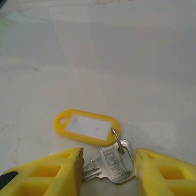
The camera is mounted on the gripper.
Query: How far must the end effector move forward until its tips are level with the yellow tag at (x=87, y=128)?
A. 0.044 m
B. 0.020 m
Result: B
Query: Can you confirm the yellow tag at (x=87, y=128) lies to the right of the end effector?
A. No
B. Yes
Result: A
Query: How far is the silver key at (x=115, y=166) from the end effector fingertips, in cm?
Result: 0.9 cm
